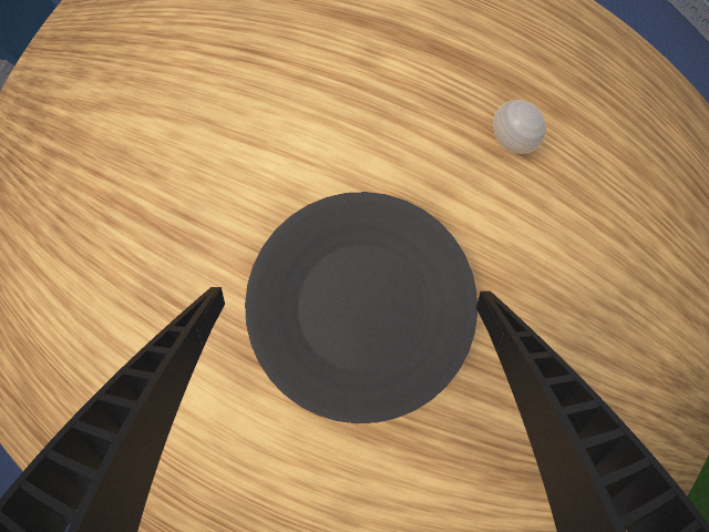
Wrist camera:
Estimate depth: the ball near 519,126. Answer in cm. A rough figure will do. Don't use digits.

Twenty centimetres.

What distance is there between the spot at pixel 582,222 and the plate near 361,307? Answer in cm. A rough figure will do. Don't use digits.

Twenty centimetres.

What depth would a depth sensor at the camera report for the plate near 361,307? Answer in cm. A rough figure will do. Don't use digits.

Twenty-two centimetres.

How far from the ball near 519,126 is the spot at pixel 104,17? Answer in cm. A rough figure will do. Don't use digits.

Fifty-two centimetres.

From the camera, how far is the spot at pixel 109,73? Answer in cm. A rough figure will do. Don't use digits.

Twenty-four centimetres.

